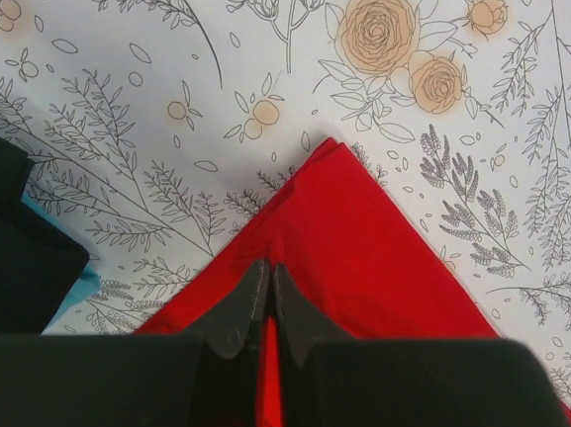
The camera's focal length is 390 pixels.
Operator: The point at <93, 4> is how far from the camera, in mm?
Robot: The point at <93, 4> sits about 165mm away.
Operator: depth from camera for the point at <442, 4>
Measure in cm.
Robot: It's 18.9cm away.
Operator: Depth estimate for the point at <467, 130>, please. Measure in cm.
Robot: Somewhere near 20.9cm.
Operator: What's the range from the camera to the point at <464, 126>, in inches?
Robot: Roughly 8.2in from the viewpoint.
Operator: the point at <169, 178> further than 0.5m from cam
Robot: No.
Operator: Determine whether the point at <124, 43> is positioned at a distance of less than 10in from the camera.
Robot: Yes.
